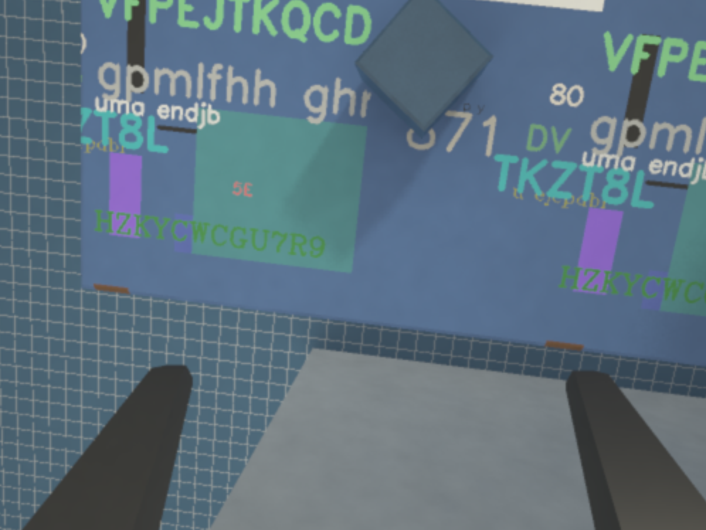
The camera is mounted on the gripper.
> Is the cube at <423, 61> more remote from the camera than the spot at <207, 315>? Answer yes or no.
no
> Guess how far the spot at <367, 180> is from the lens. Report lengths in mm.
216mm
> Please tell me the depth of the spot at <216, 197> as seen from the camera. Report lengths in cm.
22.3cm
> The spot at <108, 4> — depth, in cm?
21.6cm
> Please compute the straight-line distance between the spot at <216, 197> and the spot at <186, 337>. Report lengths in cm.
92.3cm
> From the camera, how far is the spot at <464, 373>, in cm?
100.2cm
